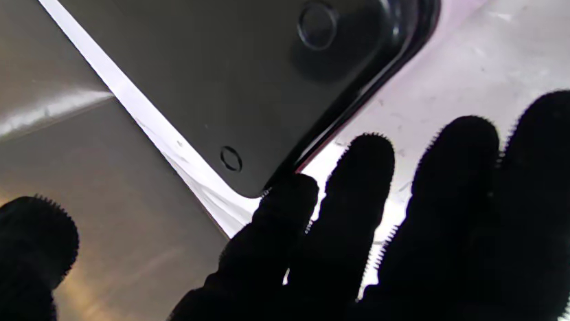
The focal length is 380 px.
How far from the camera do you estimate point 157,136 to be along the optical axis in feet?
1.337

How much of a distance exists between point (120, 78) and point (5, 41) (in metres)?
0.157

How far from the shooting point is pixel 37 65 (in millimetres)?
423

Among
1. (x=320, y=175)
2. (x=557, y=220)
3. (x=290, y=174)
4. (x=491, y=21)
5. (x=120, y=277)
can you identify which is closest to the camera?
(x=557, y=220)

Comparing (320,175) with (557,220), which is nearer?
(557,220)

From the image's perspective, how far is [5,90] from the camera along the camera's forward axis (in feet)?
1.281

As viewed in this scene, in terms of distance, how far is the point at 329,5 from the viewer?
0.082 m

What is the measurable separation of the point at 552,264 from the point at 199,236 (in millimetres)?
370

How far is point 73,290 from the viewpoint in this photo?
12.77 inches

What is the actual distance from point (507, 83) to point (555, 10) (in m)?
0.027

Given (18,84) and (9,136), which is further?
(18,84)

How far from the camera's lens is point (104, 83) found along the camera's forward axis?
0.448m

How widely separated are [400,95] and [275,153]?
0.297ft

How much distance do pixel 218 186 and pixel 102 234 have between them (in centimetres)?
12.8

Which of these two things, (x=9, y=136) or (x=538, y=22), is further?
(x=9, y=136)

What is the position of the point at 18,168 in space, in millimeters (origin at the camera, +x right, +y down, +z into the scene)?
(-269, 8, 355)

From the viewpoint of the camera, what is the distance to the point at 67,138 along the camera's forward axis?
0.393 m

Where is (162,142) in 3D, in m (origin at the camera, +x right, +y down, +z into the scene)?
(-0.137, -0.020, 0.407)

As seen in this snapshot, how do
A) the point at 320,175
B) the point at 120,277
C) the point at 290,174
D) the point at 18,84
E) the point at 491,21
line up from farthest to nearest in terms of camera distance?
the point at 18,84
the point at 120,277
the point at 320,175
the point at 491,21
the point at 290,174

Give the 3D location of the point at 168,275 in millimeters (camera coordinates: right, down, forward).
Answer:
(-120, 117, 369)

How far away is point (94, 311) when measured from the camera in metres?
0.325

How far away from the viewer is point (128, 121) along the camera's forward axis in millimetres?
435

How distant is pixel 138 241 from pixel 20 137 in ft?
0.543
